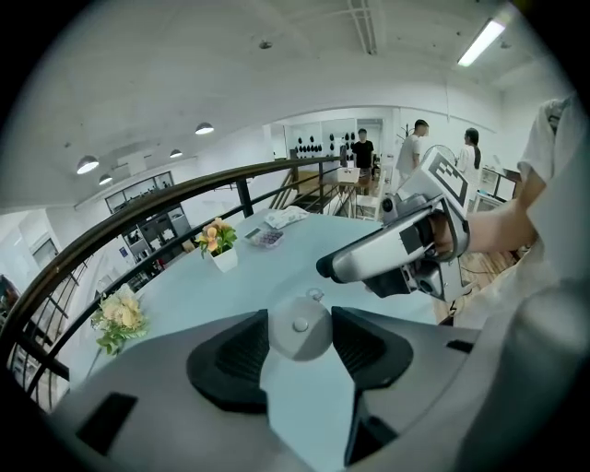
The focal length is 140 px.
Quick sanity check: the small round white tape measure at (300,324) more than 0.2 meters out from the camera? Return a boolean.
false

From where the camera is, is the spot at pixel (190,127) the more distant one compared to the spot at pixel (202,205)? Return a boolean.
false

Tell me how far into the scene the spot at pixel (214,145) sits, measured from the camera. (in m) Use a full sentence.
The camera's distance to the spot at pixel (214,145) comes out to 4.06 meters.

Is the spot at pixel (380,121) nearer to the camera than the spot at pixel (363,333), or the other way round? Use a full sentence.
Between the spot at pixel (380,121) and the spot at pixel (363,333), the nearer to the camera turns out to be the spot at pixel (363,333).

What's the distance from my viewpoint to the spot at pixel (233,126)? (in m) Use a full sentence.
Relative to the camera, the spot at pixel (233,126) sits at a depth of 3.38 meters.

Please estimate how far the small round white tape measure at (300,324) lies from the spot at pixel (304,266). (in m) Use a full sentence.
The segment joining the small round white tape measure at (300,324) and the spot at pixel (304,266) has a length of 0.30 meters.

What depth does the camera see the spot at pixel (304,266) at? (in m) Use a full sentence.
The distance between the lens and the spot at pixel (304,266) is 0.38 meters.

